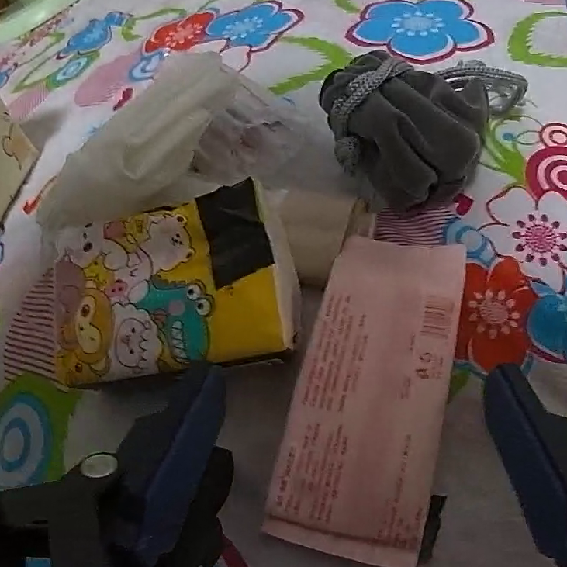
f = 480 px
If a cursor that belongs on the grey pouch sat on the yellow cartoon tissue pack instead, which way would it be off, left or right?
left
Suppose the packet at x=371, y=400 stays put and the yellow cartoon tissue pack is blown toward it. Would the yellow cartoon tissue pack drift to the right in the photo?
yes
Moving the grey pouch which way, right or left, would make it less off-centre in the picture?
left
